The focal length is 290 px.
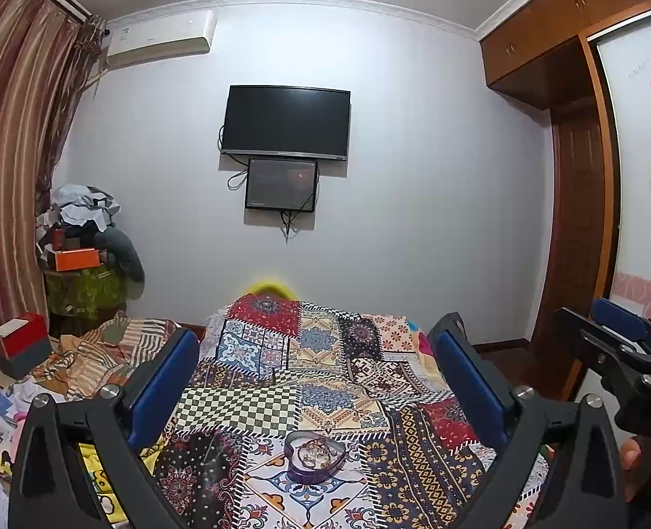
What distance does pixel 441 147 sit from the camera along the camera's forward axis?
166.2cm

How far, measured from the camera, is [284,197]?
5.135 ft

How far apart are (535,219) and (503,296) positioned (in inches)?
26.64

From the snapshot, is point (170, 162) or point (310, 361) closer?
point (310, 361)

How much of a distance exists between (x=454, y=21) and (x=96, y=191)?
2811mm

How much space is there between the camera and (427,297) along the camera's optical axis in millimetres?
1840

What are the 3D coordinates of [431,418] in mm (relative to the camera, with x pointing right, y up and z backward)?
(217, -318, -499)

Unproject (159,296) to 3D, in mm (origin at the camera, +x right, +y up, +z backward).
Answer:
(-1100, -228, -1671)

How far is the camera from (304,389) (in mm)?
577

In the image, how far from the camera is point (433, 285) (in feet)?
5.995

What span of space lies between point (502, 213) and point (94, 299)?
2712 mm

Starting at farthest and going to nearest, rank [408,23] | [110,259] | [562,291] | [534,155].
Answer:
[534,155], [562,291], [408,23], [110,259]

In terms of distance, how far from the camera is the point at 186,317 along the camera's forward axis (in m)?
1.719

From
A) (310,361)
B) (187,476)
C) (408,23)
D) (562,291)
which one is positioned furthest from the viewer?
(562,291)

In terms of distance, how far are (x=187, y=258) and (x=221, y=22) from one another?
1.676 metres

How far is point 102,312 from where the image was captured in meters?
1.292

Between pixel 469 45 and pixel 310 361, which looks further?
pixel 469 45

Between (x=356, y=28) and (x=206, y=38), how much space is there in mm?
1012

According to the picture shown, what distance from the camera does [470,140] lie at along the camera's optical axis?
5.477 feet

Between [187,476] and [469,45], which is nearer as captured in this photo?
[187,476]

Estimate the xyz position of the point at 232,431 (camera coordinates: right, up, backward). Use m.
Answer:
(-0.162, -0.300, -0.432)

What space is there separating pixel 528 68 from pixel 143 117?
2.568 meters

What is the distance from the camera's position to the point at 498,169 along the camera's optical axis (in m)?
1.723
